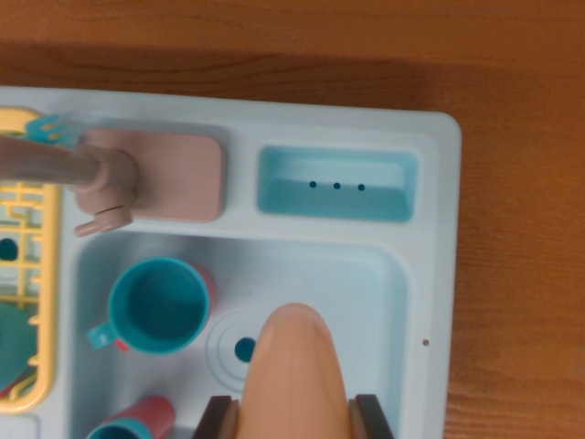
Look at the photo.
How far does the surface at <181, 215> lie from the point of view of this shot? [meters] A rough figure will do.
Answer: In camera coordinates, the surface at <181, 215> has a depth of 0.32 m.
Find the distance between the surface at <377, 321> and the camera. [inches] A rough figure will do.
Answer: Relative to the camera, the surface at <377, 321> sits at a depth of 15 in.
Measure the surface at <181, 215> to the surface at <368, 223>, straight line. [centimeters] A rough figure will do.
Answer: The surface at <368, 223> lies at a distance from the surface at <181, 215> of about 11 cm.
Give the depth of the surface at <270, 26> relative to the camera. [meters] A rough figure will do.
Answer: In this image, the depth of the surface at <270, 26> is roughly 0.42 m.
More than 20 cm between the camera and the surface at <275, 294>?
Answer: Yes
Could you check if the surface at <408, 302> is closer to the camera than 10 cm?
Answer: No
